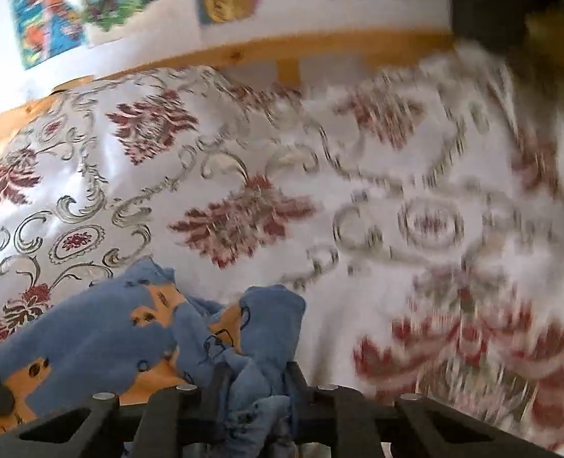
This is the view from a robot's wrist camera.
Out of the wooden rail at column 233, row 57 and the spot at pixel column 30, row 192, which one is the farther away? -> the wooden rail at column 233, row 57
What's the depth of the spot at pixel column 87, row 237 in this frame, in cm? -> around 42.2 cm
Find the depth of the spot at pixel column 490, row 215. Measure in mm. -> around 335 mm
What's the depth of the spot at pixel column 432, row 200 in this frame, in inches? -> around 15.1 in
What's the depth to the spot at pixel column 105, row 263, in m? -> around 0.377 m
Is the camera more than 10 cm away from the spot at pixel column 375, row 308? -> yes
